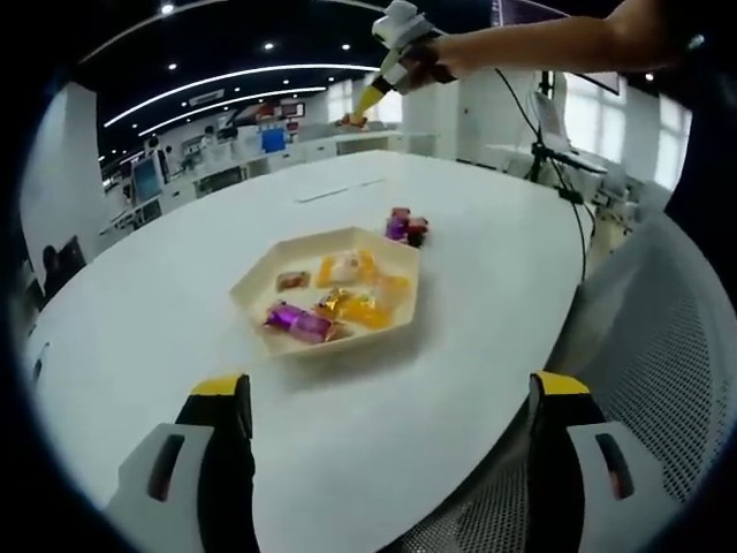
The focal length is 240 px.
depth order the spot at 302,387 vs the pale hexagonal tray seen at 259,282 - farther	the pale hexagonal tray seen at 259,282
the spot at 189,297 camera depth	0.271 metres
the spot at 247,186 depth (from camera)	0.823 metres
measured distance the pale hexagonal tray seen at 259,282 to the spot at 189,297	0.136 metres
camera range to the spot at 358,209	0.503 metres
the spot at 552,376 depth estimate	0.084 metres
